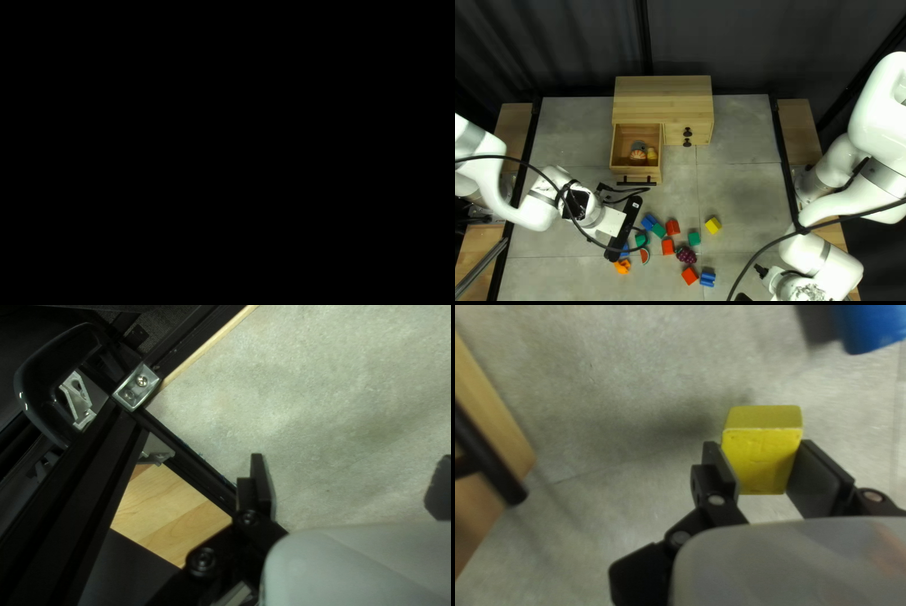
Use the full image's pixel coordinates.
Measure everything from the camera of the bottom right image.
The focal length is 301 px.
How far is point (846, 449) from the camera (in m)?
0.20
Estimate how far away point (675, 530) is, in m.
0.11
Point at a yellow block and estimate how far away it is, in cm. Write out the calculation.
Position in the image: (761, 458)
Endpoints: (761, 405), (761, 494)
Apparent span = 494 - 405 = 89 px
True span: about 4.6 cm
Depth = focal length * true span / apparent span = 301 * 4.6 / 89 = 15.6 cm
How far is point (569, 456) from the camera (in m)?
0.22
